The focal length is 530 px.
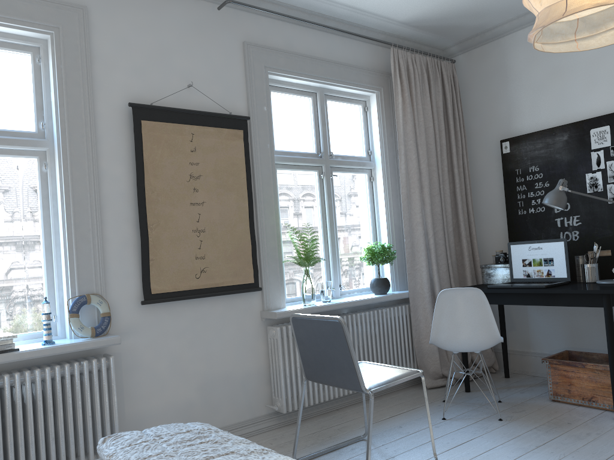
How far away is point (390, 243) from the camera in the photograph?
4249 millimetres

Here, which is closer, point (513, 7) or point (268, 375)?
point (268, 375)

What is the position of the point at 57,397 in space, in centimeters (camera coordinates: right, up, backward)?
(-120, -76, -256)

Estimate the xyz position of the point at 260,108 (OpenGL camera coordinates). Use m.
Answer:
(-0.31, 0.88, -3.55)

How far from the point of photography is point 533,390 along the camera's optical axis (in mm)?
3806

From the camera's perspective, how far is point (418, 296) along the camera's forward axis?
13.4ft

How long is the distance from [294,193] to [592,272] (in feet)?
6.89

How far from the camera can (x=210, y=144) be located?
3.27m

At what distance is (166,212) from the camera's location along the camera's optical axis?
3069mm

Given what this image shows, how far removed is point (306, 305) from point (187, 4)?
81.0 inches

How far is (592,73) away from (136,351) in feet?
11.8

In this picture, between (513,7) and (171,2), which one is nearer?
(171,2)

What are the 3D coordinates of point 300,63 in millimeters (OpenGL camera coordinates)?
(-45, 1259, -3788)

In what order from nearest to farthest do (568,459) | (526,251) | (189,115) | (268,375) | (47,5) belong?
(568,459)
(47,5)
(189,115)
(268,375)
(526,251)

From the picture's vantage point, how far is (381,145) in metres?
4.27

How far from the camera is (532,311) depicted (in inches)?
167

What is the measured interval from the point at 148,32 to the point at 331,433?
2.63 metres

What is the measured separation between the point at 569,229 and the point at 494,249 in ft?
2.24

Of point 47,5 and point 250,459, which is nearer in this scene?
point 250,459

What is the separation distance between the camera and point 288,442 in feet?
10.3

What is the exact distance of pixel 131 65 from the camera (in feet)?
9.99

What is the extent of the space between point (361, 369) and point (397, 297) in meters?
1.22

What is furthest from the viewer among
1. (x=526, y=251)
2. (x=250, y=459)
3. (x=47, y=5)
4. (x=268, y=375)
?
(x=526, y=251)
